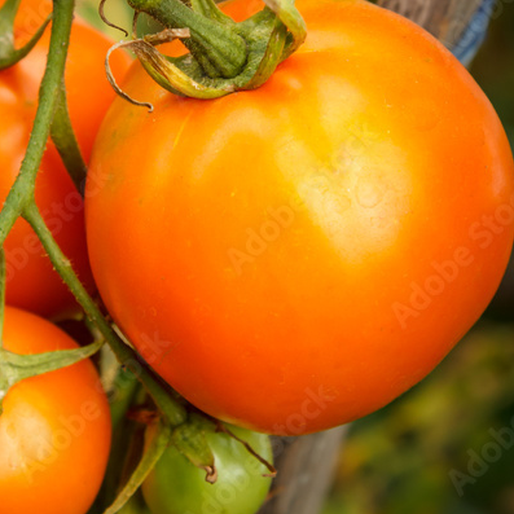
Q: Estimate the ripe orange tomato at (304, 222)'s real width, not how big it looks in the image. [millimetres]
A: 73 millimeters
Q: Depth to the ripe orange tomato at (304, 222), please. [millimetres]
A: 267 millimeters
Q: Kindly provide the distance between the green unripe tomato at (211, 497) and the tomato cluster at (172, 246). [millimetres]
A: 54 millimeters
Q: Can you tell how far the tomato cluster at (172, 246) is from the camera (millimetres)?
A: 274 millimeters
